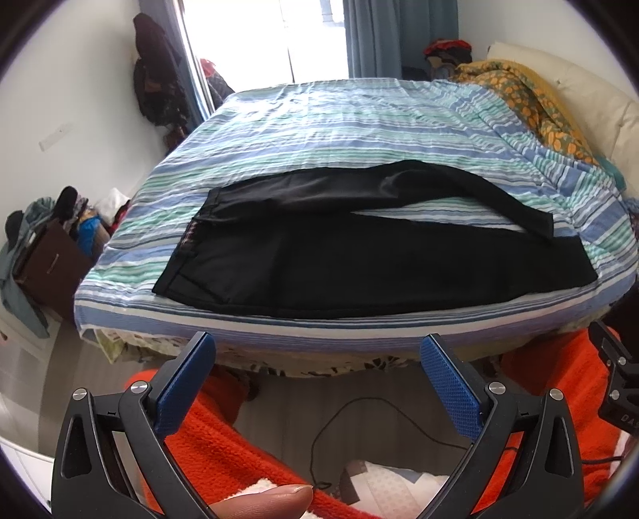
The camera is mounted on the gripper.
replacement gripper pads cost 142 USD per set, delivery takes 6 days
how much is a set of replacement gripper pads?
A set costs 142 USD.
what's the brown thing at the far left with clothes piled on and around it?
It looks like a brown box or hamper with clothes heaped over it.
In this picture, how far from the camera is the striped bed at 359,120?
0.827 m
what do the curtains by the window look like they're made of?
They look like they're made of fabric.
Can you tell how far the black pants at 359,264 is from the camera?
0.377 m
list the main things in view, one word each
bed, pants, curtains, window, headboard, gripper, clothes, cable
